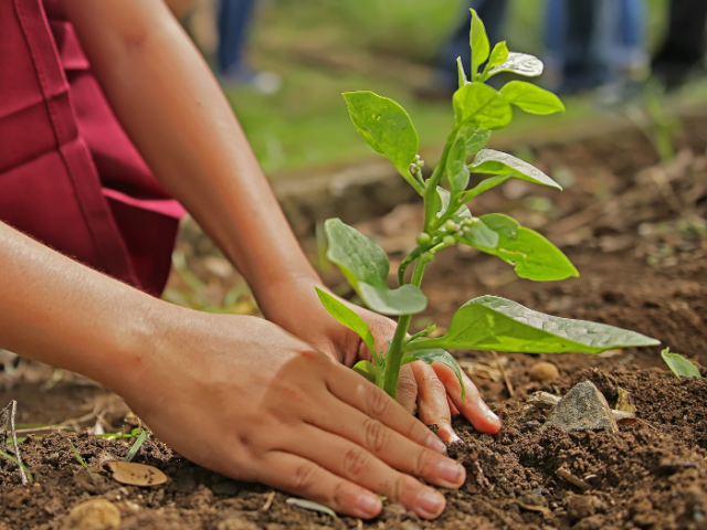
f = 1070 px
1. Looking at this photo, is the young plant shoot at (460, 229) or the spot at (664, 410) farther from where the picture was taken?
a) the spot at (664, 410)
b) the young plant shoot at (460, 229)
a) the spot at (664, 410)
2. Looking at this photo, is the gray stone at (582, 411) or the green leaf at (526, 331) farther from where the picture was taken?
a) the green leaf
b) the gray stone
b) the gray stone
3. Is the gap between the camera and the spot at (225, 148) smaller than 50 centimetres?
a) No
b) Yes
a) No
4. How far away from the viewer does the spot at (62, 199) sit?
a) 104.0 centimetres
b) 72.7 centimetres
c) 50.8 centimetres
b) 72.7 centimetres
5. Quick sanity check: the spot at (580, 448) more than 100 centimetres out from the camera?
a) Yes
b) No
b) No
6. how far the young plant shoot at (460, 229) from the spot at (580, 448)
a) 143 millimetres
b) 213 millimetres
a) 143 millimetres
